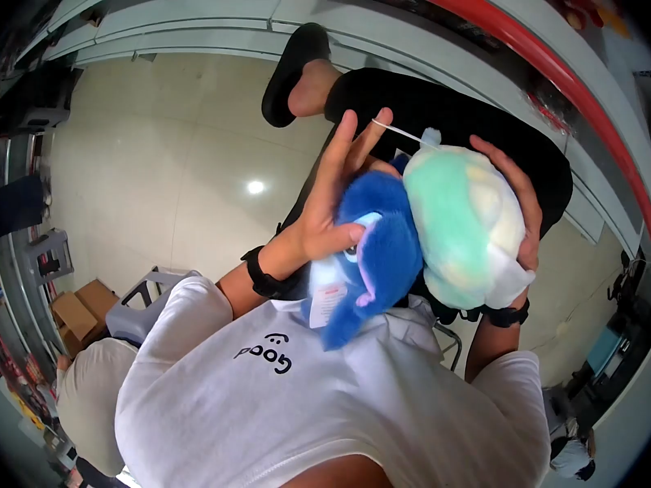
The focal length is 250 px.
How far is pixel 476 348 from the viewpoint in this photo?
1.114ft

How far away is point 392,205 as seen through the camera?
0.201m

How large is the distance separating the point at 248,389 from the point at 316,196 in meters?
0.184

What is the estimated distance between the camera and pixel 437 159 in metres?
0.184

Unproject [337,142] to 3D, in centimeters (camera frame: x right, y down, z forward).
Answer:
(1.0, -7.9, 18.3)

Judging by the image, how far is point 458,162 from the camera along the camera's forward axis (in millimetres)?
173

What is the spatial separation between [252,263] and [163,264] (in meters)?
1.152

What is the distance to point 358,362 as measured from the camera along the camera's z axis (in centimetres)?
26.5

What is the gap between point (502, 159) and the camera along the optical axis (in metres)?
0.171

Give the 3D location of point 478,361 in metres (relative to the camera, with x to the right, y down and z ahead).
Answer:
(0.259, 0.198, 0.331)

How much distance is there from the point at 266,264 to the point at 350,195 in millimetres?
142

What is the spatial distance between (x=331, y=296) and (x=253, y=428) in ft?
0.492

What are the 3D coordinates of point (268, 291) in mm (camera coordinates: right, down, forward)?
(-74, 61, 316)

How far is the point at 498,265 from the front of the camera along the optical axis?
15.8 cm

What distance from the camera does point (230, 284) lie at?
0.337 metres

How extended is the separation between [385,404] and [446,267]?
14.4cm

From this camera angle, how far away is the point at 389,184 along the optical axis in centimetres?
20.9
